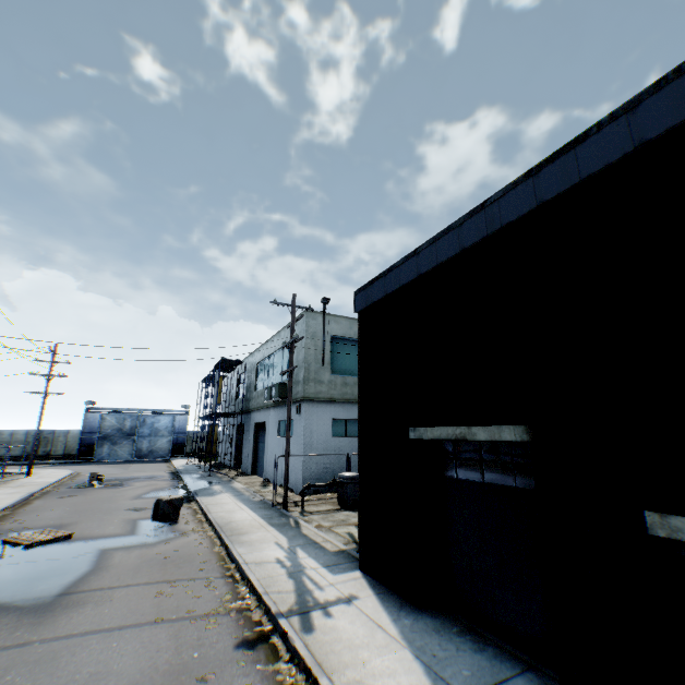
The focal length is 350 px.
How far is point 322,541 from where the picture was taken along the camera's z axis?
10.5 metres

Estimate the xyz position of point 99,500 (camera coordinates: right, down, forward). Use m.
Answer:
(-12.45, 8.11, 17.95)

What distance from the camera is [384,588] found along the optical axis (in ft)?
24.1

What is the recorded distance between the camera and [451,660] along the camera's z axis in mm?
5010

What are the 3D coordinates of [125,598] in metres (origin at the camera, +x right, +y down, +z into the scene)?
(-4.54, 5.38, 7.33)

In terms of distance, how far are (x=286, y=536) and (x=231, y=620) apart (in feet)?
15.4

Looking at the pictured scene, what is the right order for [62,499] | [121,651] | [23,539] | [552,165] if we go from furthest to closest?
[62,499] > [23,539] > [121,651] > [552,165]

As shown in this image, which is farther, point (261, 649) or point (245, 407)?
point (245, 407)

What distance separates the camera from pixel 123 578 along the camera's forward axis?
8.32 meters

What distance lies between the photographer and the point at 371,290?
6.69 meters

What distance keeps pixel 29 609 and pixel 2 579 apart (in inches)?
91.9

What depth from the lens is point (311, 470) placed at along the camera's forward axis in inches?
720

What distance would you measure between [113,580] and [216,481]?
15957mm

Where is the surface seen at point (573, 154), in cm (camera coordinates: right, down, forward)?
(231, -188, 349)

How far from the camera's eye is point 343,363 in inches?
813

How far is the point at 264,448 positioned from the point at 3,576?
57.4 feet

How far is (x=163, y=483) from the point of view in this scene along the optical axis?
77.9 ft

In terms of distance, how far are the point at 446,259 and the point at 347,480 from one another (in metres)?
13.3

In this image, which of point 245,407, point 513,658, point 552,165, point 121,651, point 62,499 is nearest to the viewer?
point 552,165

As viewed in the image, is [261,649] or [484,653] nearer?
[484,653]

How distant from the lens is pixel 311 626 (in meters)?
5.89

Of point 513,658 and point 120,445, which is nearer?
point 513,658

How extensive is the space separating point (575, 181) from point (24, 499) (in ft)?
81.6
